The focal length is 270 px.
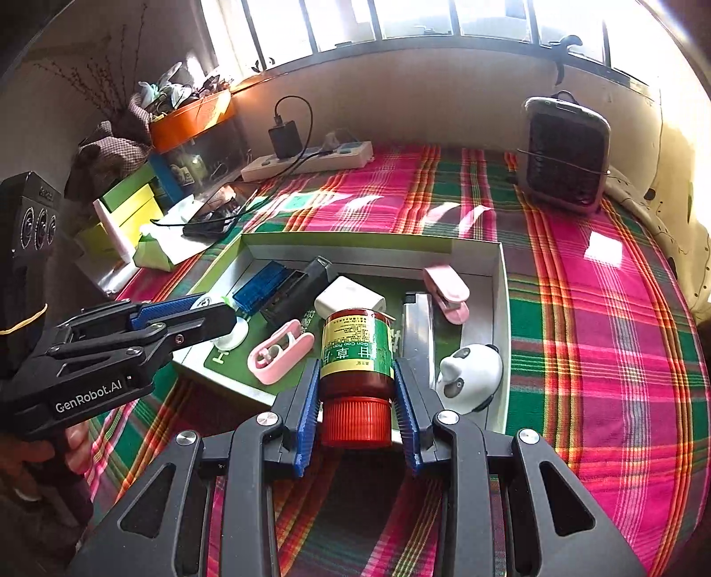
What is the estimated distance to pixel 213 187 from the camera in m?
0.547

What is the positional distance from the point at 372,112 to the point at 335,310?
45.1 centimetres

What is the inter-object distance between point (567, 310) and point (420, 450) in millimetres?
183

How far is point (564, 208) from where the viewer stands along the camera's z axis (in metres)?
0.250

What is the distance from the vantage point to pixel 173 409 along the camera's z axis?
177 millimetres

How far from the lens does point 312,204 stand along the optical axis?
34.3cm

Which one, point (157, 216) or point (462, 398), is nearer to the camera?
point (462, 398)

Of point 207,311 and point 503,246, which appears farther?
point 503,246

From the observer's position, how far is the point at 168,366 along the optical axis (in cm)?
20.8

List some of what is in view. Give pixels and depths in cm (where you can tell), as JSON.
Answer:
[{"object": "plaid cloth", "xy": [600, 337]}, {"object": "pink clip", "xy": [280, 351], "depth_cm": 17.9}, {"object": "orange bin", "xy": [191, 118], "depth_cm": 41.2}, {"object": "pink stapler", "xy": [446, 289], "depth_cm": 17.3}, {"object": "brown bottle", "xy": [356, 351], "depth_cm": 10.7}]

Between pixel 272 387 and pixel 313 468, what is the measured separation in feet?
0.209

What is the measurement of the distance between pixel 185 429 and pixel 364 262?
0.204m

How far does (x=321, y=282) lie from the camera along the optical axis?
21.9cm

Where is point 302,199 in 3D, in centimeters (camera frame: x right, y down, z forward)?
(-7.1, -13.8, 36.2)

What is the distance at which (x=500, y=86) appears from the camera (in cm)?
30.6

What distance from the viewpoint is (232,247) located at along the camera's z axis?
25.2 centimetres

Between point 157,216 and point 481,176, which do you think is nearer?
point 481,176

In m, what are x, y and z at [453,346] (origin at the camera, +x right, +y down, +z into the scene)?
(0.066, 0.032, 0.171)
